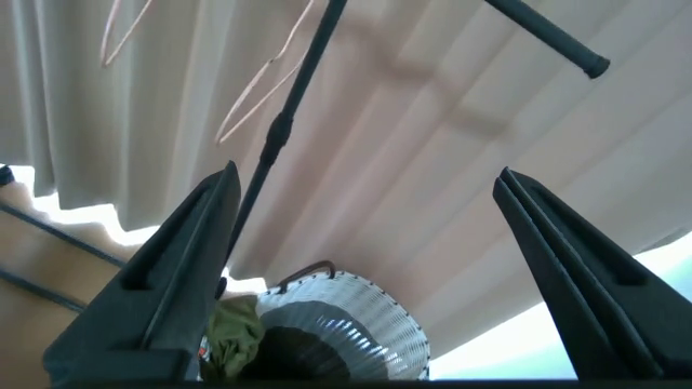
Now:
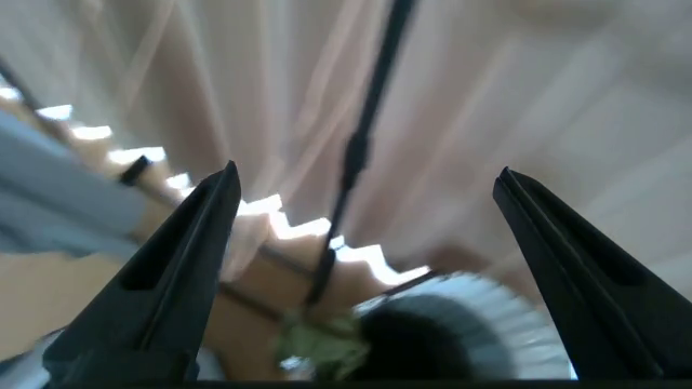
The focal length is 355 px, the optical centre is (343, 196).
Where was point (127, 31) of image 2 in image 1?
[47, 24]
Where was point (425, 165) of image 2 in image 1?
[312, 181]
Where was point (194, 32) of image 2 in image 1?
[122, 37]
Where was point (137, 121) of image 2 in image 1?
[17, 121]
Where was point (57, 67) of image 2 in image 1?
out of view
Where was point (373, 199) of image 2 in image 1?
[264, 218]
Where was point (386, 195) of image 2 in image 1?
[276, 213]
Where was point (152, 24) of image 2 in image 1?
[81, 22]
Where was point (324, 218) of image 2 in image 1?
hidden
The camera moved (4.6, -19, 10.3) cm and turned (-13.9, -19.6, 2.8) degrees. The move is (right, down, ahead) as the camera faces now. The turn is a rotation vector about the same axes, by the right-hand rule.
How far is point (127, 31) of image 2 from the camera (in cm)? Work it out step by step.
Match in image 1: (47, 24)
Lens distortion: small
Corrected for the turn = (47, 24) rotated by (13.9, 19.6, -2.8) degrees = (179, -36)
Shift in y = -36 - 31 = -67 px
Pixels from centre = -36 - 196 = -232 px
Depth = (focal length * move down - pixels from centre * move ahead) / shift = (355 * (-19) - (-232) * 10.3) / (-67) = (-6745 - (-2389.6)) / (-67) = -4355.4 / (-67) = 65.0 cm
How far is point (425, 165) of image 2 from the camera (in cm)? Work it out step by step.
Match in image 1: (312, 181)
Lens distortion: small
Corrected for the turn = (312, 181) rotated by (13.9, 19.6, -2.8) degrees = (434, 88)
Shift in y = 88 - 165 = -77 px
Pixels from centre = 88 - 196 = -108 px
Depth = (focal length * move down - pixels from centre * move ahead) / shift = (355 * (-19) - (-108) * 10.3) / (-77) = (-6745 - (-1112.4)) / (-77) = -5632.6 / (-77) = 73.2 cm
